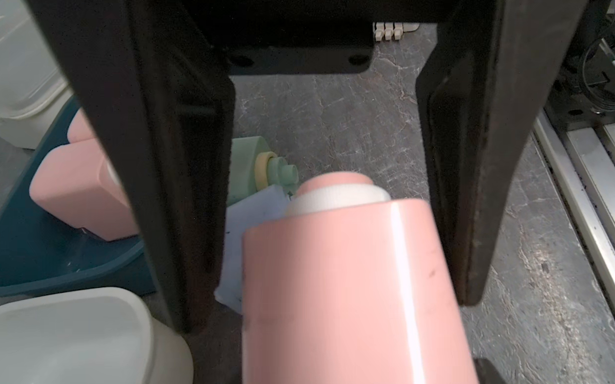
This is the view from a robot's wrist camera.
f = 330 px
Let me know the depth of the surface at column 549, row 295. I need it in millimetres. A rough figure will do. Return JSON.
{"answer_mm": 197}

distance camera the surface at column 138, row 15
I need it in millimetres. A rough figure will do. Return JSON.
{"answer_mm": 68}

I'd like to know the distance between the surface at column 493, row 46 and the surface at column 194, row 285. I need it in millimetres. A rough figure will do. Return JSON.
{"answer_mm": 86}

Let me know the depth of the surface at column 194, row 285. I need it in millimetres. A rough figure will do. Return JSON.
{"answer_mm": 86}

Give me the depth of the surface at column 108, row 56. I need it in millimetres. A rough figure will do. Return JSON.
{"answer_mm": 69}

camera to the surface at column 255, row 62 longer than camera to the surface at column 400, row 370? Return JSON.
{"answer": true}

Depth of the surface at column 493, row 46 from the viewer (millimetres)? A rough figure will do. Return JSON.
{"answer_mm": 65}

